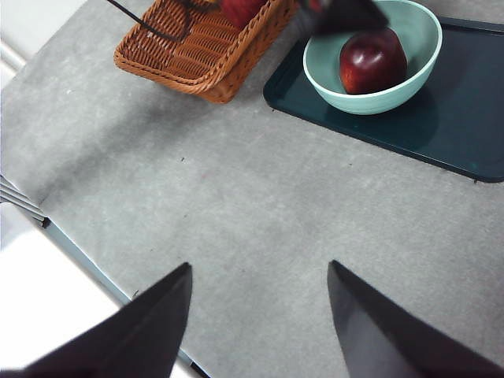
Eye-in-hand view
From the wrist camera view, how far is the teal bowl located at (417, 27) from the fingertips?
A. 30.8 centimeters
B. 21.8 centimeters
A

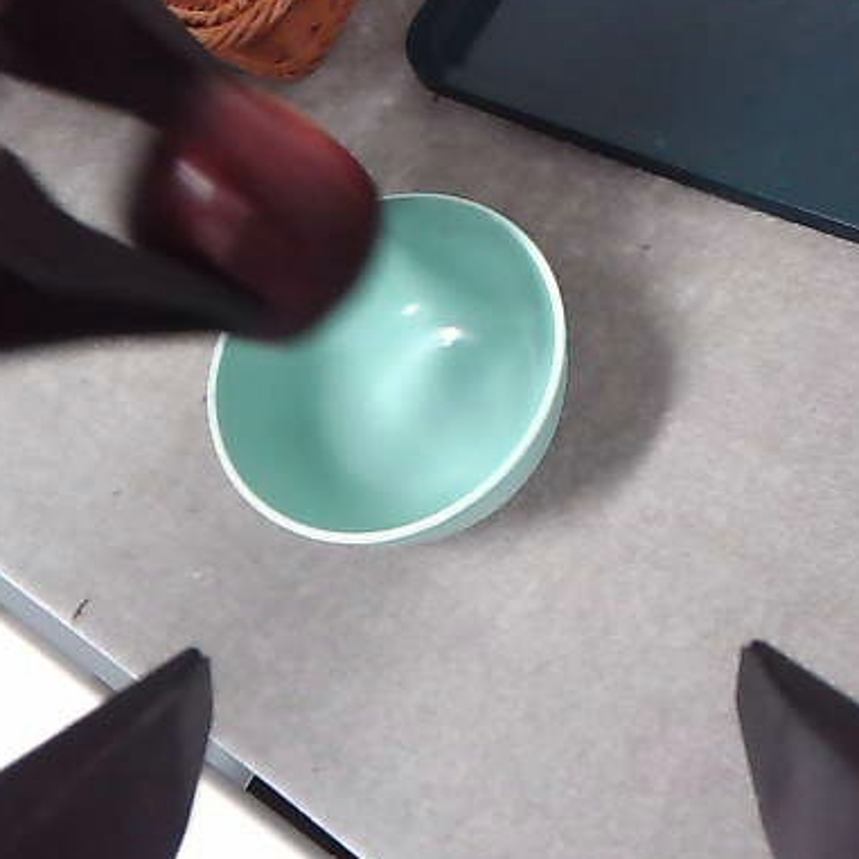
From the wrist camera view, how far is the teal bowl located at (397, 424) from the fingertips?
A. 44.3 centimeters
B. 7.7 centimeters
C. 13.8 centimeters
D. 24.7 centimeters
D

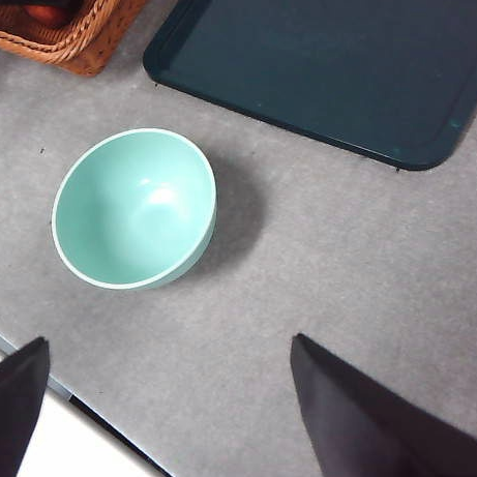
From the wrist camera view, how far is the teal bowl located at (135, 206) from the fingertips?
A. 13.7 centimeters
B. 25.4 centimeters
B

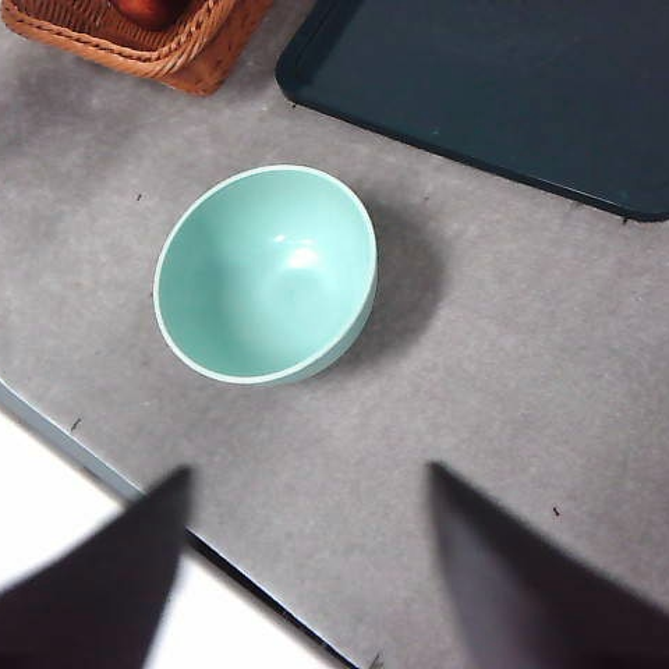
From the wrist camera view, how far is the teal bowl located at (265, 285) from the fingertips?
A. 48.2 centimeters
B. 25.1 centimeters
B

